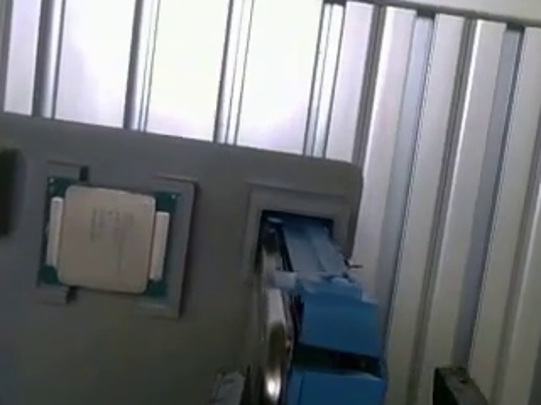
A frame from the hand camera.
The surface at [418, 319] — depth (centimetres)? About 30.4 cm.
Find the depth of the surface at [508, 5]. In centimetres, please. About 28.4 cm.
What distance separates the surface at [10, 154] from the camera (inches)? About 11.0 in.
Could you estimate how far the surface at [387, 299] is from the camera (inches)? About 11.9 in.
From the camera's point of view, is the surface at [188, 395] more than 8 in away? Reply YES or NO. YES.
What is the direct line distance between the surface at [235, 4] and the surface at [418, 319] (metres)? About 0.162 m.
